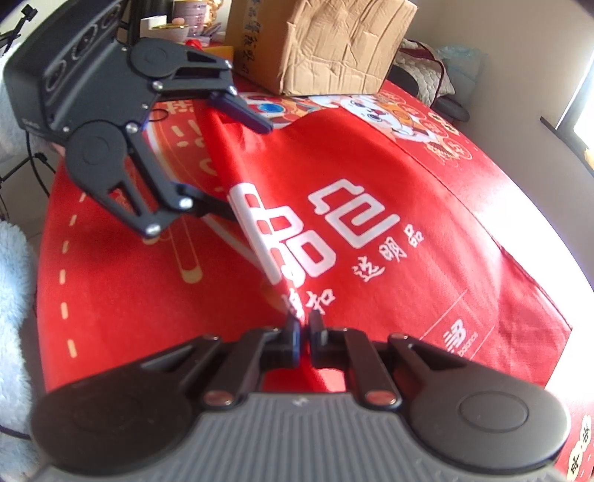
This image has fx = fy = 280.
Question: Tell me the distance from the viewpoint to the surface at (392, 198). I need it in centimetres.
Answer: 23.7 centimetres.

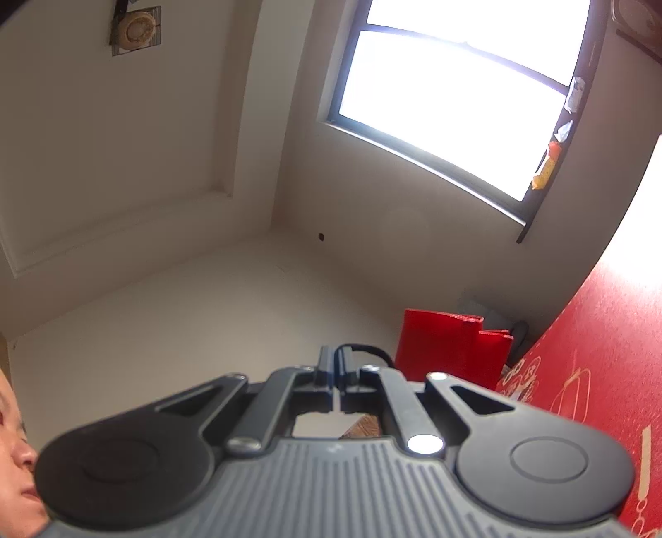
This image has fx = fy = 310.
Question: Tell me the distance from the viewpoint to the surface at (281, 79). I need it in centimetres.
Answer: 160.4 centimetres.

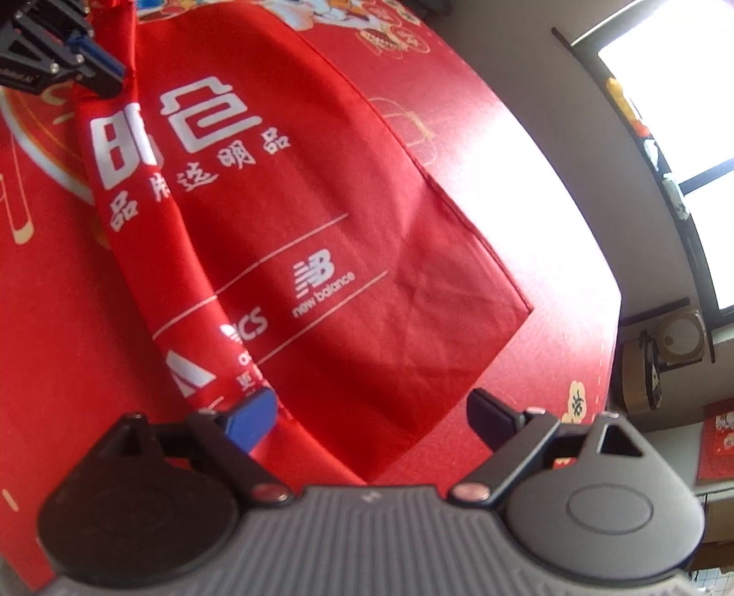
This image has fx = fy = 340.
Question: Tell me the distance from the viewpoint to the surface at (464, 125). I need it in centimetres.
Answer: 35.5 centimetres.

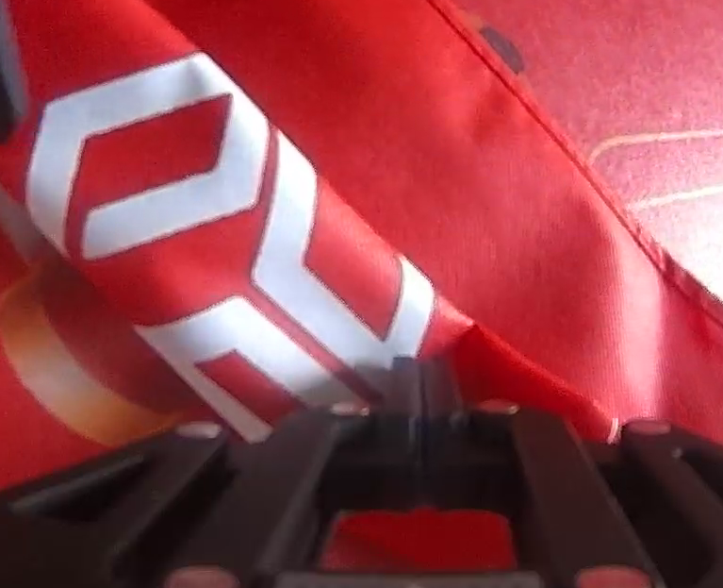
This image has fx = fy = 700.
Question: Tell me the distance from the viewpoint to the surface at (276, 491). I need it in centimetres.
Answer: 7.6 centimetres.

